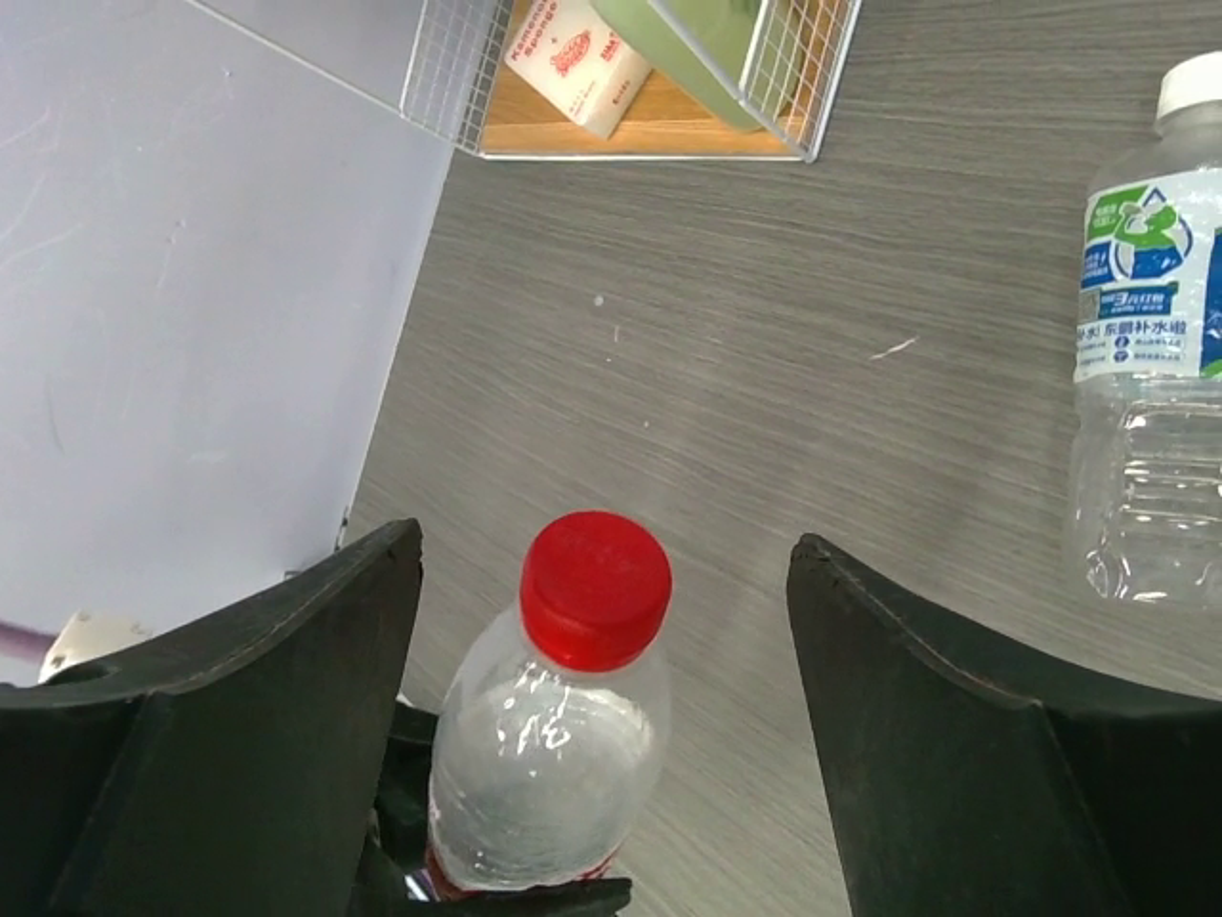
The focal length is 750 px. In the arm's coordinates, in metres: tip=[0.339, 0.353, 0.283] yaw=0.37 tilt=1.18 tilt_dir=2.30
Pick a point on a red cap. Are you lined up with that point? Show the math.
Red cap: pixel (596, 562)
Where the gripper would land if lowered straight down: (639, 550)
Gap right in the image ≈ -0.007 m
Gap up in the image ≈ -0.002 m
Image right, in the arm's axes = (cos(yaw), sin(yaw)) = (cos(0.37), sin(0.37)) = (0.932, 0.362)
Image up, in the arm's axes = (-sin(yaw), cos(yaw)) = (-0.362, 0.932)
Move = gap right · image right + gap up · image up = -0.007 · (0.932, 0.362) + (-0.002) · (-0.362, 0.932) = (-0.006, -0.004) m
Target = tip + move = (0.339, 0.353) + (-0.006, -0.004) = (0.333, 0.349) m
Distance to move = √((-0.006)² + (-0.004)²) = 0.007 m
Lined up (within 0.02 m)? 0.007 < 0.02, so yes
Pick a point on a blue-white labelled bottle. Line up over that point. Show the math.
Blue-white labelled bottle: pixel (1146, 383)
Where the gripper would land if lowered straight down: (639, 550)
Gap right in the image ≈ 0.079 m
Gap up in the image ≈ 0.063 m
Image right, in the arm's axes = (cos(yaw), sin(yaw)) = (cos(0.37), sin(0.37)) = (0.932, 0.362)
Image up, in the arm's axes = (-sin(yaw), cos(yaw)) = (-0.362, 0.932)
Move = gap right · image right + gap up · image up = 0.079 · (0.932, 0.362) + 0.063 · (-0.362, 0.932) = (0.051, 0.087) m
Target = tip + move = (0.339, 0.353) + (0.051, 0.087) = (0.390, 0.440) m
Distance to move = √(0.051² + 0.087²) = 0.101 m
Lined up to begin with (within 0.02 m)? 0.101 ≥ 0.02, so no
